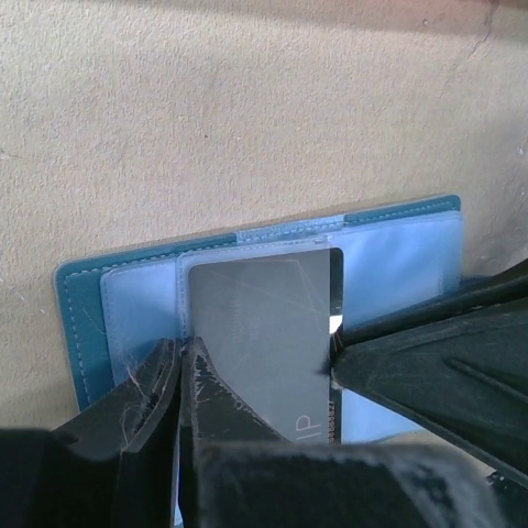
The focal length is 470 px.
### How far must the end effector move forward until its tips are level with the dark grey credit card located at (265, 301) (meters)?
roughly 0.019 m

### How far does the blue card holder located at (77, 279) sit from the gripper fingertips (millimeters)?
roughly 38 mm

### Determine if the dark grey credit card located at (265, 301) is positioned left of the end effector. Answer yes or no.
no

